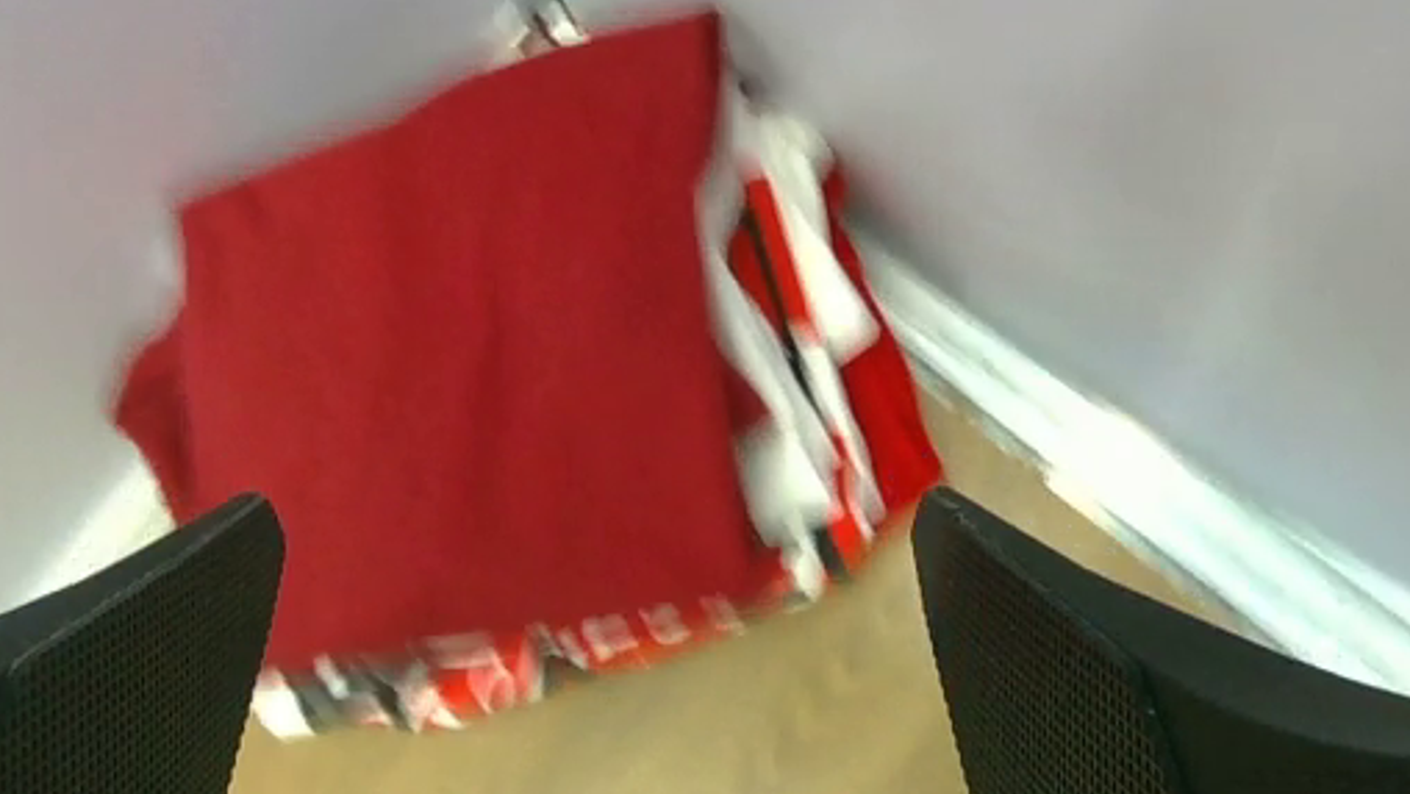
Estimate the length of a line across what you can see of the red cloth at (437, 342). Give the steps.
Actual size ~ 19.2 cm
Endpoints: (401, 120), (484, 630)
Size in the image = sqrt((484 - 401)**2 + (630 - 120)**2) = 517 px
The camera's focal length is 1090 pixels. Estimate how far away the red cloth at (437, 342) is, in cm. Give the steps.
Depth = focal length * actual size / size in the image = 1090 * 19.2 / 517 = 40.5 cm
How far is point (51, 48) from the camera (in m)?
0.39
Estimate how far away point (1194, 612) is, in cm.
39.2
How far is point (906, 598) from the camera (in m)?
0.42
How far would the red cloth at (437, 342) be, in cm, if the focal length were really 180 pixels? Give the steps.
Depth = focal length * actual size / size in the image = 180 * 19.2 / 517 = 6.7 cm
